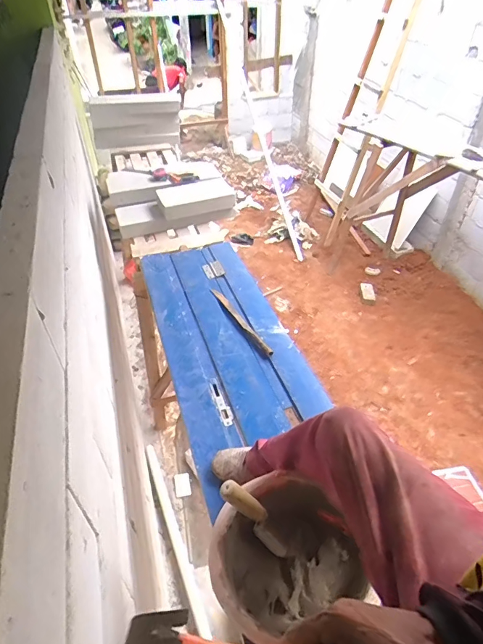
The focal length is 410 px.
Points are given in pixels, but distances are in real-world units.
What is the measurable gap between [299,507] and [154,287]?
3.624ft

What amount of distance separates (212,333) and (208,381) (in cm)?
22.6

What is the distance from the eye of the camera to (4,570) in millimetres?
367

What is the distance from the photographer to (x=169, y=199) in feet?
7.291

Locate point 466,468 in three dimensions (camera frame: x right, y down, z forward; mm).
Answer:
(1364, 885, 2494)

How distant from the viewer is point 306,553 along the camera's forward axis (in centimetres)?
80.3

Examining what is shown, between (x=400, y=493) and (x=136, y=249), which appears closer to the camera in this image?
(x=400, y=493)

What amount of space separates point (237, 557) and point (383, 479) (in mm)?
387

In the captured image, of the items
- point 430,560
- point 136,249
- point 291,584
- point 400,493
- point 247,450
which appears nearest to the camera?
point 430,560

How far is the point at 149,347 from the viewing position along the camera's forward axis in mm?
2281

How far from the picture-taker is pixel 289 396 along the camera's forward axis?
1.249m

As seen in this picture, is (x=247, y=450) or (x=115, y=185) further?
(x=115, y=185)

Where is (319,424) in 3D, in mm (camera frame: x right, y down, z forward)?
(124, 163, 653)

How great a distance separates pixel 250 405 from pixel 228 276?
70.6 cm

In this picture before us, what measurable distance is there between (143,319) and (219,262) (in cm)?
61.2

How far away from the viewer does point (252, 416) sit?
118.8cm

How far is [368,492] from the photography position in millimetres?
532

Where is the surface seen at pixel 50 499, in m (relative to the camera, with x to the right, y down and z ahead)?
(-0.255, 0.236, 0.549)

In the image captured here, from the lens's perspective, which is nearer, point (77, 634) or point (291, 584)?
point (77, 634)

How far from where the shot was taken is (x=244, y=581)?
0.748 m

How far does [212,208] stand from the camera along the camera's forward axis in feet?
7.044

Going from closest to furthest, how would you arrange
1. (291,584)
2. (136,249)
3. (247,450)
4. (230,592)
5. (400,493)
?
(400,493) → (230,592) → (291,584) → (247,450) → (136,249)

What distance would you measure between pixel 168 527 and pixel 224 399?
4.490 ft
